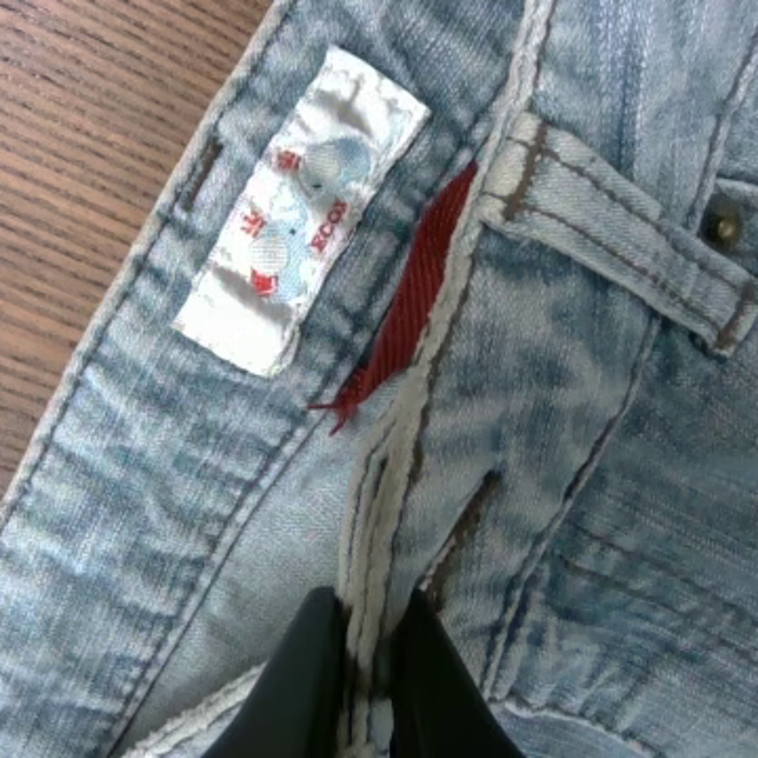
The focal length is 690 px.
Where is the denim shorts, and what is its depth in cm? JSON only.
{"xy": [693, 460], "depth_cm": 13.3}
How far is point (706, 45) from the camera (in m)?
0.11
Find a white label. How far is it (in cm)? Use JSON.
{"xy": [356, 118], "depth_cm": 10.6}
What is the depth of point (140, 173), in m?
0.11
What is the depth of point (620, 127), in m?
0.11
